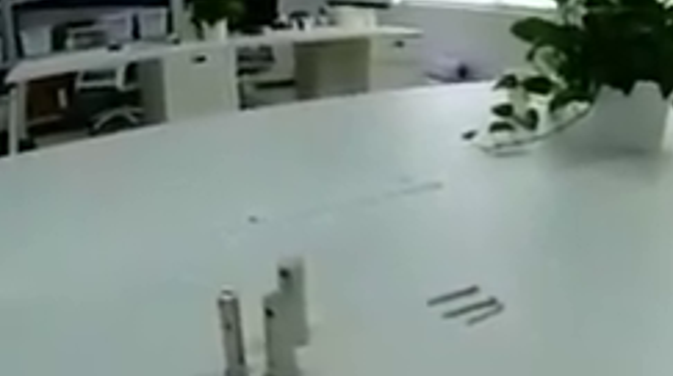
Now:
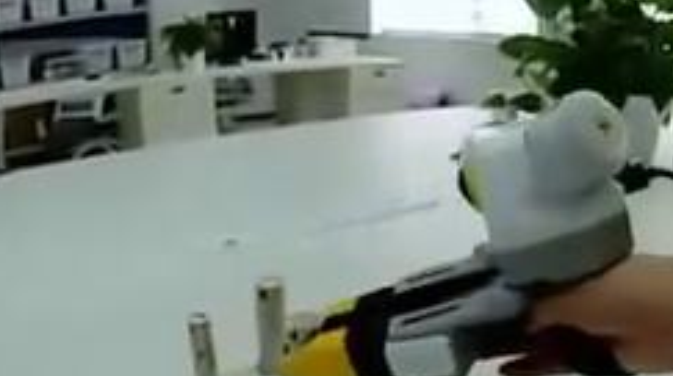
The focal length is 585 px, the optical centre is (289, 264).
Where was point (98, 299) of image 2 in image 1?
[131, 274]
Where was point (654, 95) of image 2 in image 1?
[662, 81]
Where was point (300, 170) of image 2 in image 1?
[320, 147]
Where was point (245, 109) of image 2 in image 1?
[266, 76]
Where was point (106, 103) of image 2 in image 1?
[128, 73]
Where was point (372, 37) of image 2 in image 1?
[392, 7]
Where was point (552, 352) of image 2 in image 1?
moved
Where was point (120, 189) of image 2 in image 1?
[147, 165]
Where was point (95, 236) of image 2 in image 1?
[126, 212]
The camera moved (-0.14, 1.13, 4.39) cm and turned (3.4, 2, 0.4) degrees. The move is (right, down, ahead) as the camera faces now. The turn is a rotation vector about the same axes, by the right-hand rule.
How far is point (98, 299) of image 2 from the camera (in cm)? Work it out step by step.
In image 1: (131, 274)
Lens distortion: too large to triangulate
Depth by eye ≈ 50.4 cm
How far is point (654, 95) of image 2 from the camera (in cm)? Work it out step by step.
In image 1: (662, 81)
Lens distortion: too large to triangulate
Depth by eye ≈ 73.6 cm
